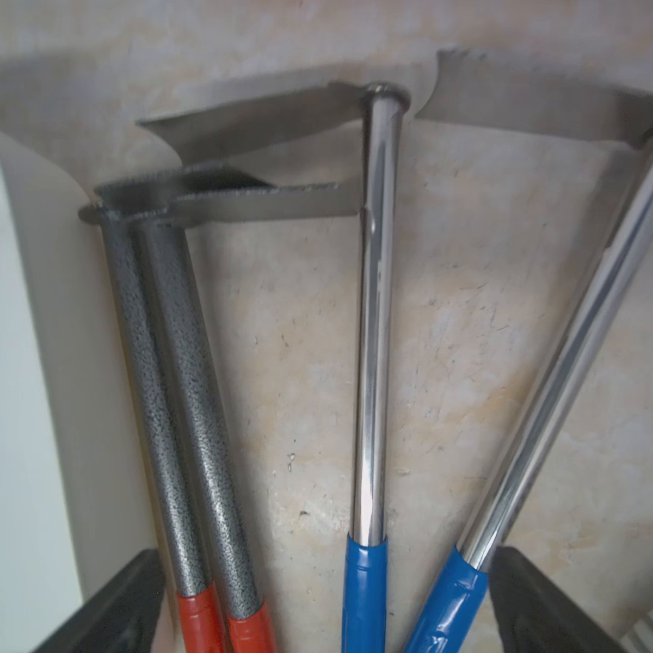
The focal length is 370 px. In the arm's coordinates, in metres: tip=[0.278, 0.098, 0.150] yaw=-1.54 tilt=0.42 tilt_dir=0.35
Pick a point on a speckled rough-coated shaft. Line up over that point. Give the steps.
Speckled rough-coated shaft: pixel (190, 363)
Spot straight below the gripper: (361, 422)
Offset right in the image ≈ -0.102 m
Offset up in the image ≈ 0.029 m
Image right, in the arm's axes = (cos(yaw), sin(yaw)) = (cos(-1.54), sin(-1.54)) = (0.031, -1.000)
Image up, in the arm's axes = (-sin(yaw), cos(yaw)) = (1.000, 0.031)
Move = offset right × image right + offset up × image up = -0.102 × (0.031, -1.000) + 0.029 × (1.000, 0.031) = (0.026, 0.103) m
Target = tip + move = (0.278, 0.098) + (0.026, 0.103) = (0.304, 0.201) m
Length of the move = √(0.026² + 0.103²) = 0.106 m
Lined up before moving (within 0.02 m)? 0.106 ≥ 0.02, so no
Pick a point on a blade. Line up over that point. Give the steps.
Blade: pixel (501, 91)
Spot straight below the gripper: (361, 422)
Offset right in the image ≈ 0.069 m
Offset up in the image ≈ 0.164 m
Image right, in the arm's axes = (cos(yaw), sin(yaw)) = (cos(-1.54), sin(-1.54)) = (0.031, -1.000)
Image up, in the arm's axes = (-sin(yaw), cos(yaw)) = (1.000, 0.031)
Move = offset right × image right + offset up × image up = 0.069 × (0.031, -1.000) + 0.164 × (1.000, 0.031) = (0.166, -0.064) m
Target = tip + move = (0.278, 0.098) + (0.166, -0.064) = (0.444, 0.034) m
Length of the move = √(0.166² + (-0.064)²) = 0.178 m
Lined up before moving (within 0.02 m)? 0.178 ≥ 0.02, so no
